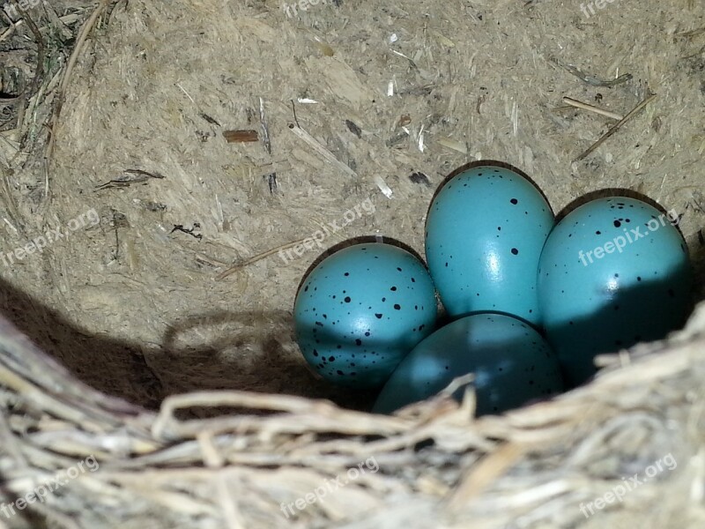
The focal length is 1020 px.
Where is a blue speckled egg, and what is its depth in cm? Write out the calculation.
Location: (482, 356)
Edges: (390, 377), (556, 356)
Span in the image = sqrt((556 - 390)^2 + (377 - 356)^2) = 167 px
Real span: about 2.3 cm
Depth = focal length * real span / span in the image = 1020 * 2.3 / 167 = 14.0 cm
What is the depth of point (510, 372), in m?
0.136
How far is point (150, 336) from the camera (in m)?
0.165
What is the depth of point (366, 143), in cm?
17.7
